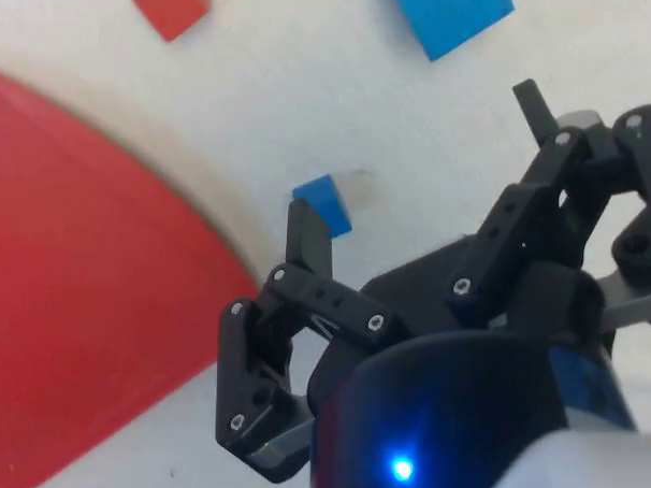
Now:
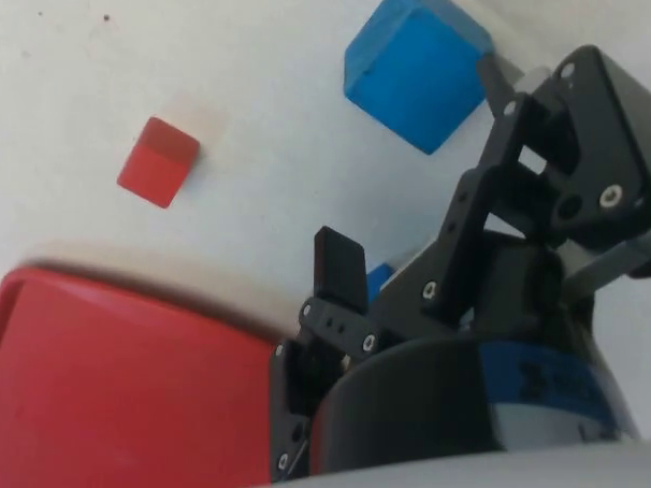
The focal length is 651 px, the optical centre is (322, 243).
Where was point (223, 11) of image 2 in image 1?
out of view
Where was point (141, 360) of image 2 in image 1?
[52, 214]
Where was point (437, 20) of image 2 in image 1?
out of view
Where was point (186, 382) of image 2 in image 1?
[91, 250]
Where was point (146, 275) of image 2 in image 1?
[99, 120]
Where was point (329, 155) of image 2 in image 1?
[323, 49]
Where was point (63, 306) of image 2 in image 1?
out of view
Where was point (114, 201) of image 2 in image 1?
[100, 28]
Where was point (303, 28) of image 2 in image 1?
out of view
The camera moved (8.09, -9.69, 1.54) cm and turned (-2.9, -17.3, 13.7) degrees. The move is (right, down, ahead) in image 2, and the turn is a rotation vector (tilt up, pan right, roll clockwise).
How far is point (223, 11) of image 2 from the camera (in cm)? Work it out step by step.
In image 1: out of view, so can't triangulate
Depth ~ 30.7 cm
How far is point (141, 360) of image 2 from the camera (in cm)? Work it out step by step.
In image 1: (52, 214)
Lens distortion: small
Corrected for the turn = (52, 214) rotated by (2.9, 17.3, -13.7) degrees = (258, 222)
Disparity in y = 222 - 360 = -138 px
Pixels from centre = 222 - 243 = -21 px
Depth = (focal length * move down - pixels from centre * move ahead) / disparity = (651 * (-9.69) - (-21) * 1.54) / (-138) = (-6308.19 - (-32.34)) / (-138) = -6275.85 / (-138) = 45.5 cm
